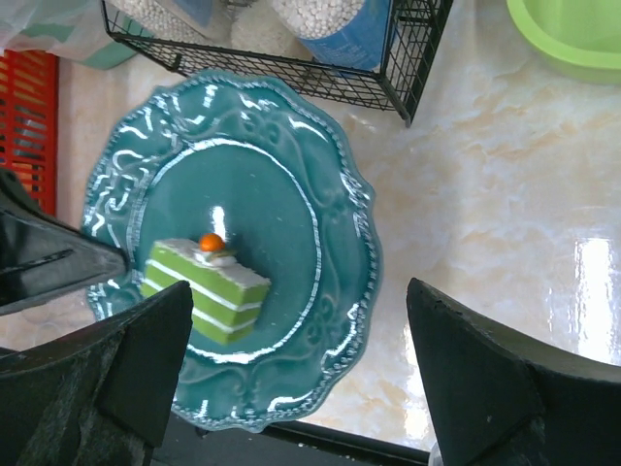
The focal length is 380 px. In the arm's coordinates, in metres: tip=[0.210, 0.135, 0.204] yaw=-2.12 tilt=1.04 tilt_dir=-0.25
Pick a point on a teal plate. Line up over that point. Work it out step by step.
Teal plate: pixel (225, 154)
Where the gripper would land: (340, 284)
Gap right in the picture ~ -0.074 m
Gap up in the picture ~ 0.075 m
Picture right, in the arm's axes = (cos(yaw), sin(yaw)) = (cos(-2.12), sin(-2.12)) = (-0.522, -0.853)
Picture up, in the arm's axes = (-sin(yaw), cos(yaw)) = (0.853, -0.522)
Move = gap right * picture right + gap up * picture up = -0.074 * (-0.522, -0.853) + 0.075 * (0.853, -0.522) = (0.103, 0.024) m
New position = tip + move = (0.210, 0.135) + (0.103, 0.024) = (0.313, 0.159) m
Distance to move = sqrt(0.103**2 + 0.024**2) = 0.106 m
Lined up before moving (within 0.02 m)? 0.106 >= 0.02, so no
